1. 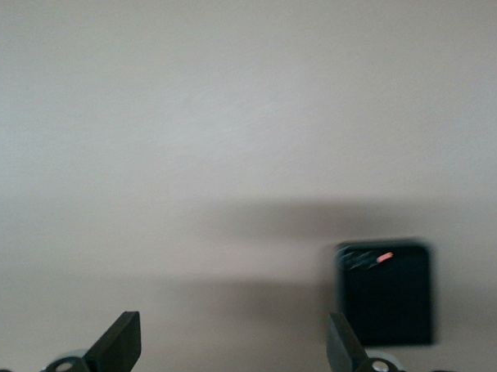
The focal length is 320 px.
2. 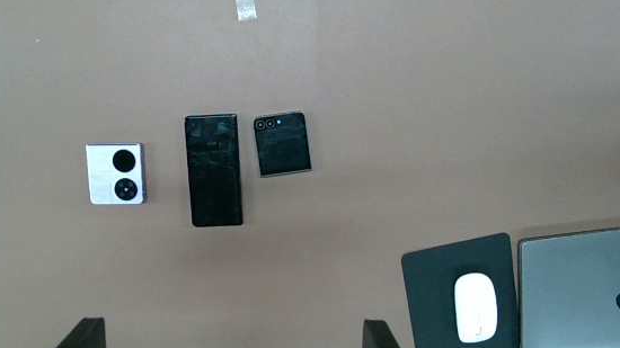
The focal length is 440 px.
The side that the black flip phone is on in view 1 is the right.
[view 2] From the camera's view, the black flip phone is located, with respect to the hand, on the left.
